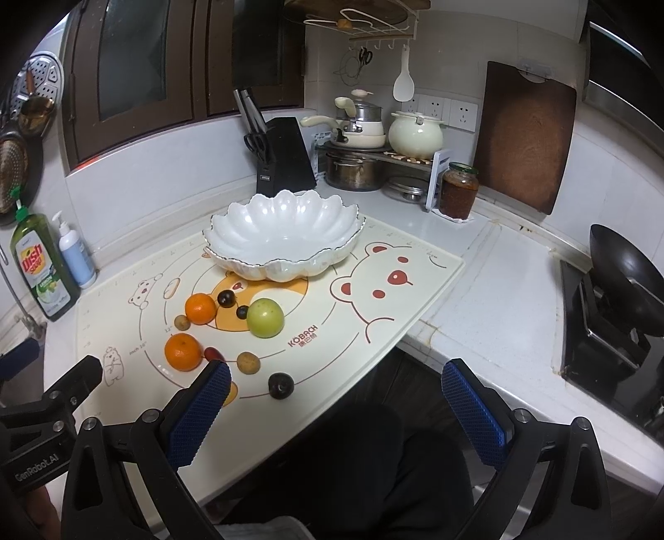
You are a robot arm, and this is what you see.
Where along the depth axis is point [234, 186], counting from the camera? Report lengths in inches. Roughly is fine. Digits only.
26
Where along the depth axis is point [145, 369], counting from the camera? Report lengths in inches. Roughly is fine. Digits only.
10
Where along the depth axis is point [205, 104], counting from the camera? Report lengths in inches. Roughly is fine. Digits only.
20
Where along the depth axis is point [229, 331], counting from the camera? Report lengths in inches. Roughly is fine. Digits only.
13
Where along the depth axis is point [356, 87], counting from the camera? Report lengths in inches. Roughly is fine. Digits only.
26
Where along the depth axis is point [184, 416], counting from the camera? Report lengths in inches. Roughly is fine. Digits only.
3
